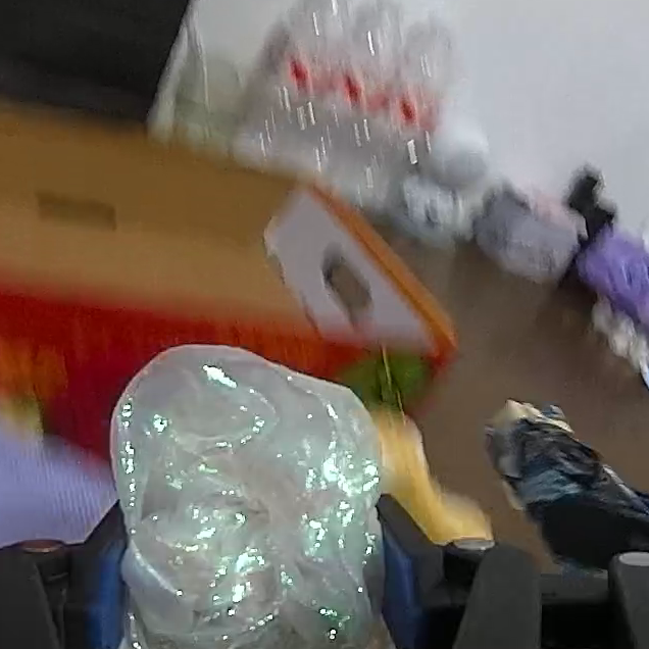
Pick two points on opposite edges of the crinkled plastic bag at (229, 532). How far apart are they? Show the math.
True size ≈ 4.2 cm
Endpoints: (128, 540), (376, 522)
Size in the image = √((376 − 128)² + (540 − 522)²) = 249 px
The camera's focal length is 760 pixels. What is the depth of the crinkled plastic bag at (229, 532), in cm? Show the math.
Depth = focal length × true size ÷ size in the image = 760 × 4.2 ÷ 249 = 12.8 cm
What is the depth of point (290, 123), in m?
0.734
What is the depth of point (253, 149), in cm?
74.6
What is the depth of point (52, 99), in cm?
59.1
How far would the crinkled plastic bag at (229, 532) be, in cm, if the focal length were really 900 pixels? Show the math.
Depth = focal length × true size ÷ size in the image = 900 × 4.2 ÷ 249 = 15.2 cm
